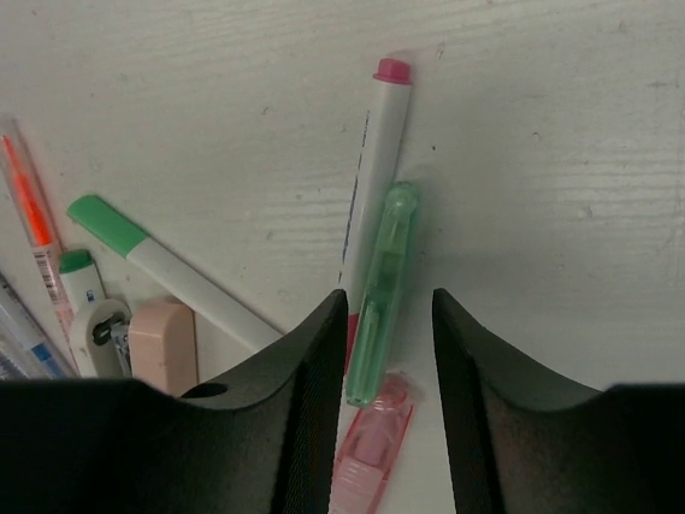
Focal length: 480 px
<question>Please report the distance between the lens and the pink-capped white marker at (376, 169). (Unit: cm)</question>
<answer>It's about 16 cm away.</answer>
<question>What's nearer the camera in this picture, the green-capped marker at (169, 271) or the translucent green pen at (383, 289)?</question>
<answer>The translucent green pen is closest.</answer>
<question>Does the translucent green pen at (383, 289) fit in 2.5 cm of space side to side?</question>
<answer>Yes.</answer>
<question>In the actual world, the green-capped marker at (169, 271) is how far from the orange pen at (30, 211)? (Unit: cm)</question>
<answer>That's roughly 6 cm.</answer>
